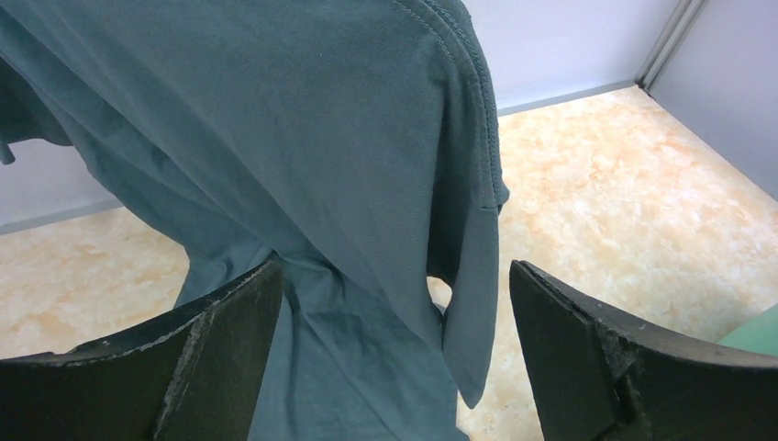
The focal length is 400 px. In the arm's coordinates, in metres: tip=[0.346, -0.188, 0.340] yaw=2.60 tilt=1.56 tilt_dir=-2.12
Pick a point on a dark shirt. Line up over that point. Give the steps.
Dark shirt: at (394, 303)
Spot straight below the gripper: below the picture
Offset right in the picture ≈ 0.003 m
Offset up in the picture ≈ 0.071 m
Picture right, in the arm's axes = (cos(yaw), sin(yaw)) = (cos(2.60), sin(2.60)) = (-0.857, 0.516)
Picture up, in the arm's axes = (-sin(yaw), cos(yaw)) = (-0.516, -0.857)
Move = offset right · picture right + offset up · picture up = 0.003 · (-0.857, 0.516) + 0.071 · (-0.516, -0.857) = (-0.039, -0.059) m
Goal = tip + move = (0.346, -0.188) + (-0.039, -0.059) = (0.307, -0.247) m
Distance to move = √((-0.039)² + (-0.059)²) = 0.071 m
Lined up already (within 0.02 m)? 0.071 ≥ 0.02, so no
